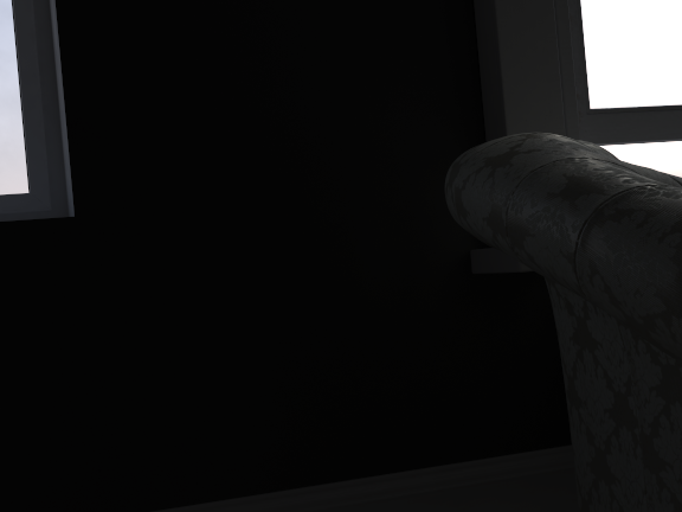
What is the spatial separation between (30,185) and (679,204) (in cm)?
200

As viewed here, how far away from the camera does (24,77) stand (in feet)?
9.47

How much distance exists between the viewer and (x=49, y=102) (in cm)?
291

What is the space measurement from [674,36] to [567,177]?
1.76m

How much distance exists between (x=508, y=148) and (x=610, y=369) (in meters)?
0.42

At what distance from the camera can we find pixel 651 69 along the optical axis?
122 inches

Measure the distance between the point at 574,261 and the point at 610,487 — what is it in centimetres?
60

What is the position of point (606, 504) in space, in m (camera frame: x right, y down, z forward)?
(0.48, 0.45, 1.89)

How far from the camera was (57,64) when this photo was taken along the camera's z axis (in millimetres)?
2786

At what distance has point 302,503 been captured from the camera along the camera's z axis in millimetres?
2753

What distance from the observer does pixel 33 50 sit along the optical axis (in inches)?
114

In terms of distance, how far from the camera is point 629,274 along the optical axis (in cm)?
134

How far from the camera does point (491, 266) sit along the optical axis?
281 cm

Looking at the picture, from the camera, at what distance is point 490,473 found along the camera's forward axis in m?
2.91

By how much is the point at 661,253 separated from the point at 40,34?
211 cm

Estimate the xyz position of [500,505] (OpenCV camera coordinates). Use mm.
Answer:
(444, 695, 2912)

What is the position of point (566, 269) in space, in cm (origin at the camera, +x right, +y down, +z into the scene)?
(32, 2, 149)
